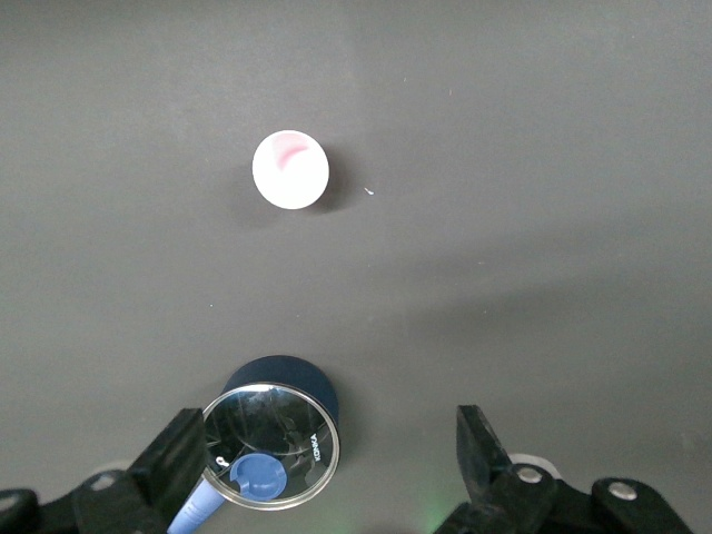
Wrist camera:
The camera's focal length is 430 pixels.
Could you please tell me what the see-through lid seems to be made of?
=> The lid seems to be made of clear plastic.
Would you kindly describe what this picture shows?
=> The picture shows a robot gripper's view looking down at a plain grey surface, with a lidded drinking vessel near one of the black fingers and a small round white item farther up.
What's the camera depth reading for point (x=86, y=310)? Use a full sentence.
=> Along the camera's viewing axis, point (x=86, y=310) is 55.1 centimeters out.
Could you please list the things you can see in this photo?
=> There is a small round white object, a dark blue mug-like container with a clear lid and a light blue handle, and two black gripper fingers, all over a grey surface.
